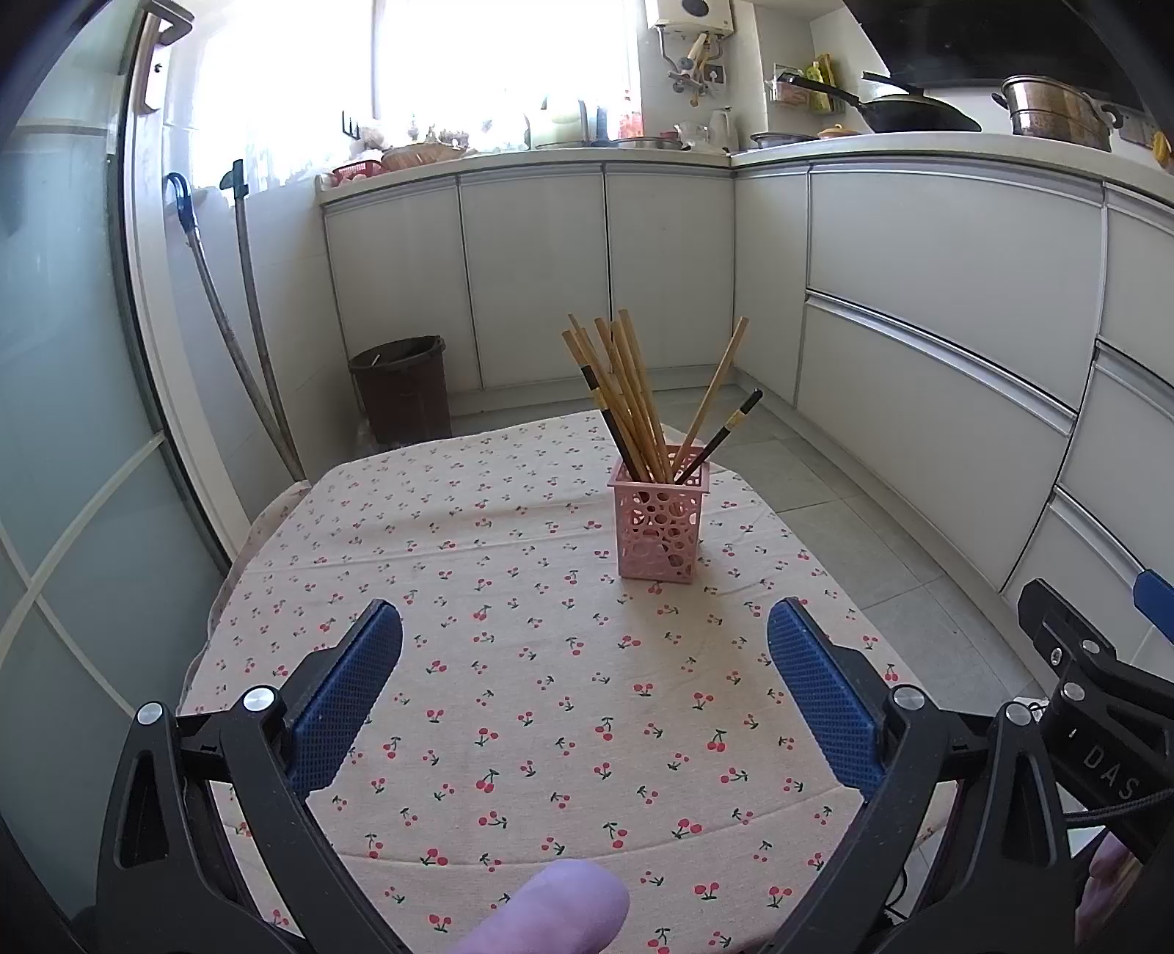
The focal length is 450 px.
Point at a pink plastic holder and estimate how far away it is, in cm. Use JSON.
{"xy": [658, 518], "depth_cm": 35.6}
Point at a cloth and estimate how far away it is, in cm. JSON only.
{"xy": [560, 707], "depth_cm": 28.9}
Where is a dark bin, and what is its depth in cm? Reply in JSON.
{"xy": [397, 376], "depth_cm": 97.7}
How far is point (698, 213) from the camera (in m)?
1.146
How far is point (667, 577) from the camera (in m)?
0.387
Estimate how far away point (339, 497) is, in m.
0.539
